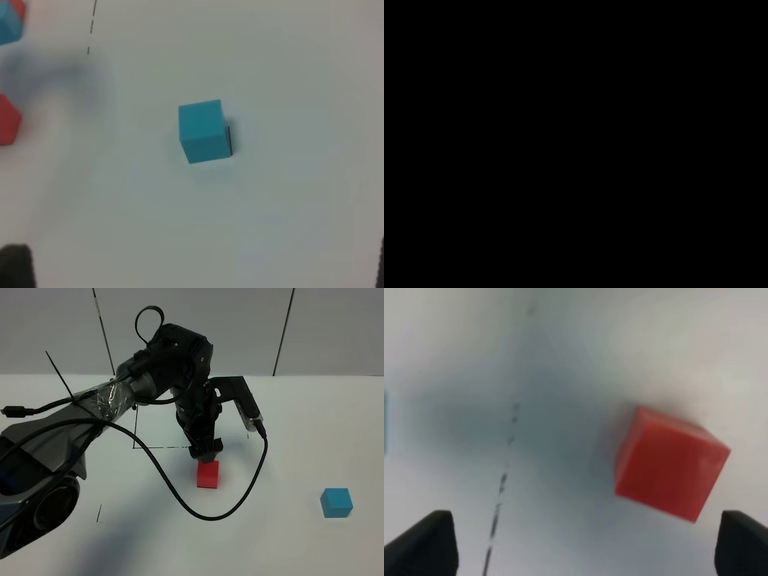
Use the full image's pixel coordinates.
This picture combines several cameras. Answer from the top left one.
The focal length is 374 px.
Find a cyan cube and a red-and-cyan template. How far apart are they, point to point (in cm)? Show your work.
Cyan cube: at (204, 130), depth ≈ 36.1 cm
Red-and-cyan template: at (0, 12), depth ≈ 53.7 cm
Offset in the image plane ≈ 32.6 cm
Depth offset = 53.7 − 36.1 = 17.6 cm
Distance = √(offset in the image plane² + depth offset²) = √(32.6² + 17.6²) = 37.0 cm
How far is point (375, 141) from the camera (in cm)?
36.8
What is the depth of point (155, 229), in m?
0.359
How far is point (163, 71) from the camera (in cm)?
47.3
